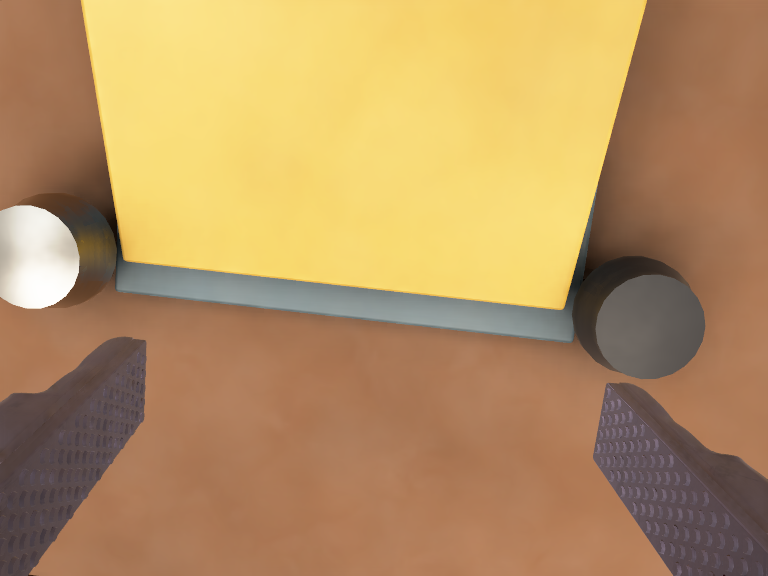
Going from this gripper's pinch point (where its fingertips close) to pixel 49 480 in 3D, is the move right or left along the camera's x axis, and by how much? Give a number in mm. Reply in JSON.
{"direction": "left", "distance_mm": 62}

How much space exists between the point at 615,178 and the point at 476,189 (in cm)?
8.2

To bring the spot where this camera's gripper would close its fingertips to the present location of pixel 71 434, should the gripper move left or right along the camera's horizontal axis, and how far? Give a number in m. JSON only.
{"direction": "left", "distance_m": 0.061}

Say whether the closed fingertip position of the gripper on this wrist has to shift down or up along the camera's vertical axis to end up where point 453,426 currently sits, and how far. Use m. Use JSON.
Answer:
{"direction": "down", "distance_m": 0.036}

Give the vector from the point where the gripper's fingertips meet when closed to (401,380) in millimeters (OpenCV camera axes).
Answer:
(11, 13, 149)

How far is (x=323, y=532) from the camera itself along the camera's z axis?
37.2 cm

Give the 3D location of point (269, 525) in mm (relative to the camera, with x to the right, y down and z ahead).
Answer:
(-59, 122, 373)

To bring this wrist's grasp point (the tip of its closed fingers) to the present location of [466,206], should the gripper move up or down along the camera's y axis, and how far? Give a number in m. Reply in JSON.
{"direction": "up", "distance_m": 0.065}

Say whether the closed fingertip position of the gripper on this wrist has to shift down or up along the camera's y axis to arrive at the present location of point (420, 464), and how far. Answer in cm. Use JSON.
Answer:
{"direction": "down", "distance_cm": 5.6}

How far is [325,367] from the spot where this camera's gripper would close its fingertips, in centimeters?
15.3

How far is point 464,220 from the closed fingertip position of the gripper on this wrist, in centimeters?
11.7

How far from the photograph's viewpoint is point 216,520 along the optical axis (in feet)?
1.226

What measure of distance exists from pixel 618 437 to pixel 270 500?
0.739 feet

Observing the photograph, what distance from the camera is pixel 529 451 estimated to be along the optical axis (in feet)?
1.174

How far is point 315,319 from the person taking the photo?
0.352 meters

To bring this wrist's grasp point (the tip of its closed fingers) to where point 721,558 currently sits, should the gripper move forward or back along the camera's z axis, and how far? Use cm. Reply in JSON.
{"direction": "back", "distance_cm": 6.8}

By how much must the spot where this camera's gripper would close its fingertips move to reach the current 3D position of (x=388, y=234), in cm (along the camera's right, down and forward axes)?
(0.4, -5.5, 10.1)

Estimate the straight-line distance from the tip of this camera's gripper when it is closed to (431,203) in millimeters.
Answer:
114

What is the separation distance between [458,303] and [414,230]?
5.2 cm

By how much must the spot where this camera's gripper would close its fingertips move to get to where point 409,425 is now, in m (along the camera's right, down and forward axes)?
(0.015, 0.036, 0.153)
